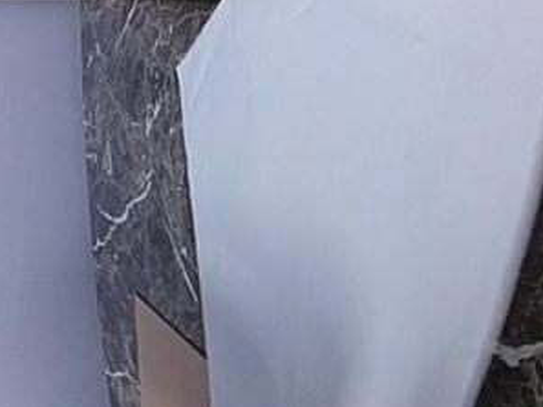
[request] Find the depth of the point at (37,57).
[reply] 80.6 centimetres or so.
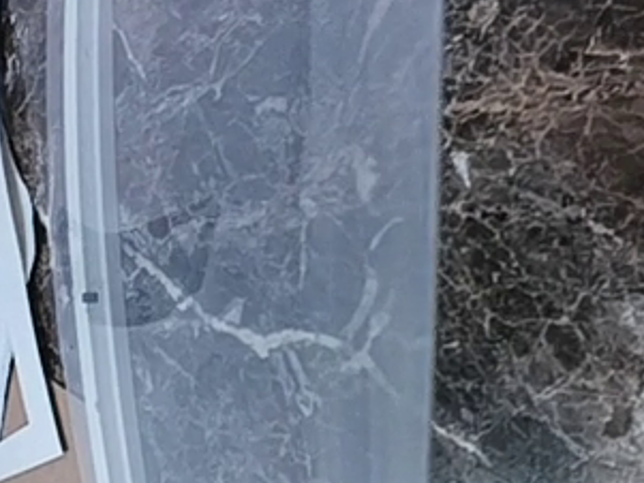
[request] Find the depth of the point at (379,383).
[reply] 19.1 centimetres or so.
